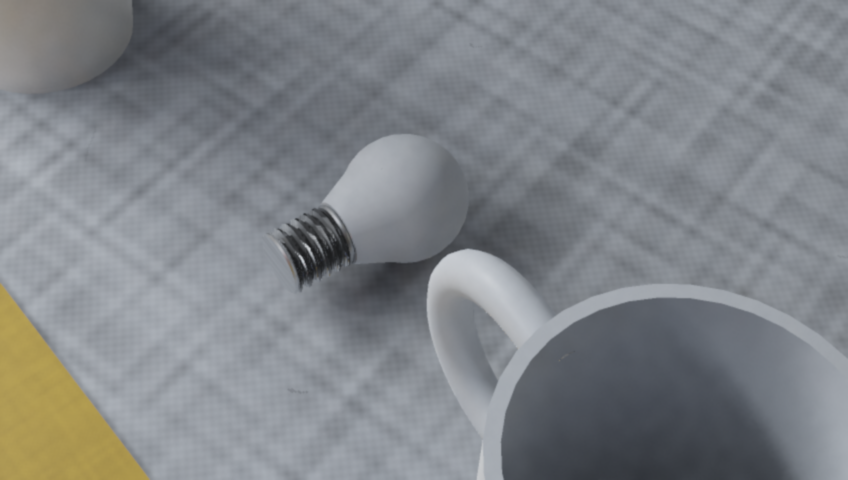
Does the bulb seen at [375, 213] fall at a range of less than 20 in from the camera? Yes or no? yes
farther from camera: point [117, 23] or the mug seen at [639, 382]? point [117, 23]
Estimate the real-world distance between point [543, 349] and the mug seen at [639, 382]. 1.5 in
